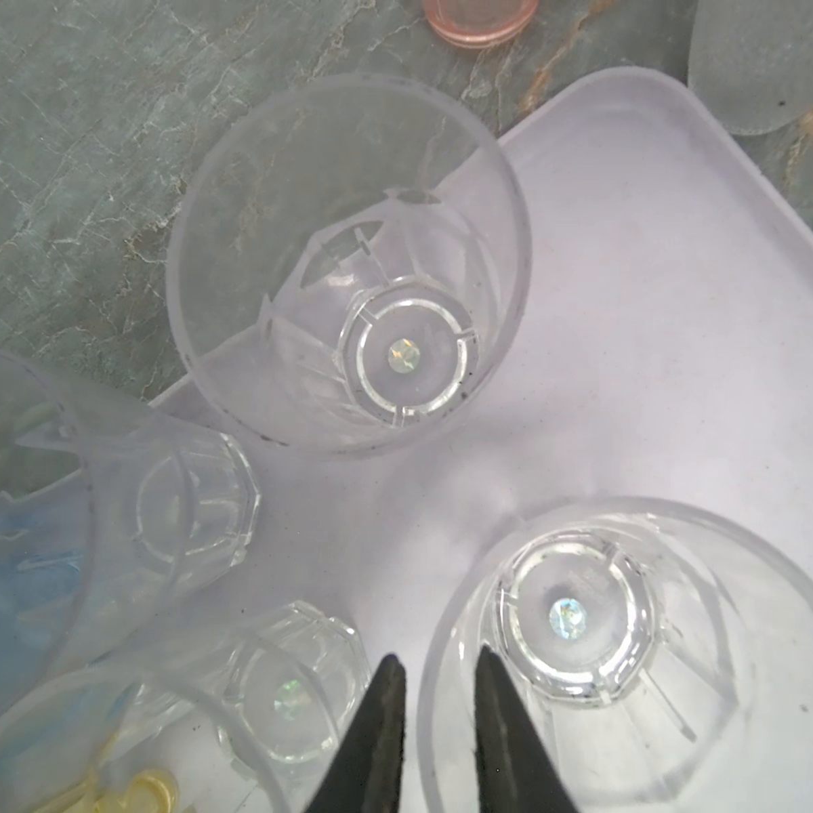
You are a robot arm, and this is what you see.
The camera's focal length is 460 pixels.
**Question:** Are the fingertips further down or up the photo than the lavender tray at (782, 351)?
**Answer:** down

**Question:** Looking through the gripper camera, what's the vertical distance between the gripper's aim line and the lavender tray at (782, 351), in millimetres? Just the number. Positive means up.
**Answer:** +29

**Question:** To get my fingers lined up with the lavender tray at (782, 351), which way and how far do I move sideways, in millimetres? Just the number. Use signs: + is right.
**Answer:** +129

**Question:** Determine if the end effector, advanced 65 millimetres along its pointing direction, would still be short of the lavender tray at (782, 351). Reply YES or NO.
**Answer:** YES

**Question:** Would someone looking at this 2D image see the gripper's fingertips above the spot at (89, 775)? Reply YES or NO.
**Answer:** YES

